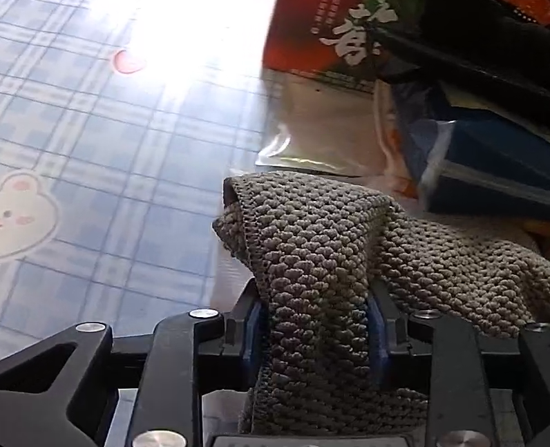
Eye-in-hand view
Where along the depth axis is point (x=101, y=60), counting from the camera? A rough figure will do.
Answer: About 31 centimeters.
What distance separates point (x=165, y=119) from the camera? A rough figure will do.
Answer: 29 centimeters.
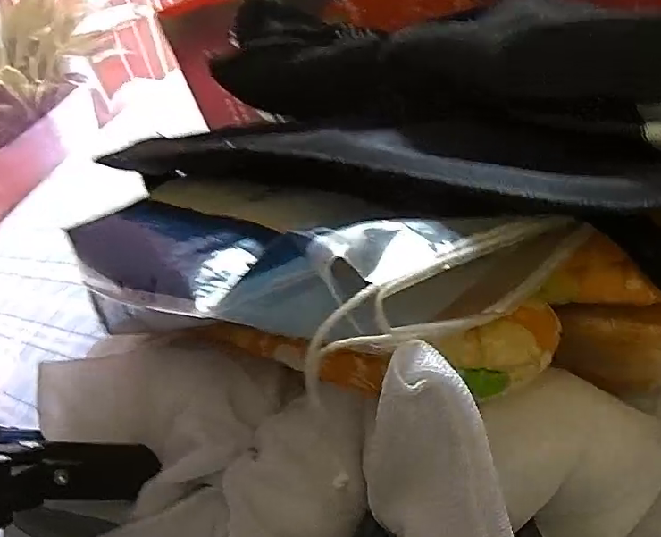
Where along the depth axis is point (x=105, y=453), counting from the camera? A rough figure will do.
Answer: About 20 centimeters.
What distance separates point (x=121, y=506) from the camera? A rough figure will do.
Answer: 20 centimeters.
